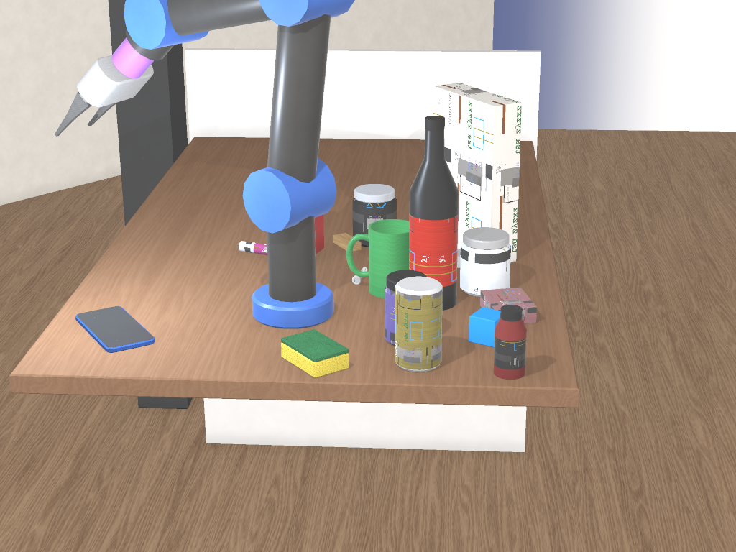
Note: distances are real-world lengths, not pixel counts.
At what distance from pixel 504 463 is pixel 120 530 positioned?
95.4 centimetres

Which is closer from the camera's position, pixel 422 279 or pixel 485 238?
pixel 422 279

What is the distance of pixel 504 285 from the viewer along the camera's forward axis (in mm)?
2114

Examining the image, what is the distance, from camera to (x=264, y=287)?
206.2 cm

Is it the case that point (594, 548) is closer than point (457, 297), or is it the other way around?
point (457, 297)

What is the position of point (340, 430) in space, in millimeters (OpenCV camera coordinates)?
(-70, 395, 3341)

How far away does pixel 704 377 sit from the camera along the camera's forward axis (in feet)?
12.26

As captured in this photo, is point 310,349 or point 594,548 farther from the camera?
point 594,548

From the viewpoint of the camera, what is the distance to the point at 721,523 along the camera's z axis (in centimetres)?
299.9

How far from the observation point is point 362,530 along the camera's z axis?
297.9 centimetres

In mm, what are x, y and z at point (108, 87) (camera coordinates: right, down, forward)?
(-421, -306, 2130)

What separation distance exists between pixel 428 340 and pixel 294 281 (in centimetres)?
26.9

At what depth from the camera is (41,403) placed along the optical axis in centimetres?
360.4

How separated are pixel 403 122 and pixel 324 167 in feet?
3.58

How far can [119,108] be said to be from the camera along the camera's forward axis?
3.28 meters

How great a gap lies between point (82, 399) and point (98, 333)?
1726 millimetres

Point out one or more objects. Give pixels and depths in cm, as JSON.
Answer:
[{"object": "bottle", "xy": [509, 343], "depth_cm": 180.2}, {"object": "mug", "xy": [382, 252], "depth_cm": 208.6}]

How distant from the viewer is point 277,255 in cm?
198.5
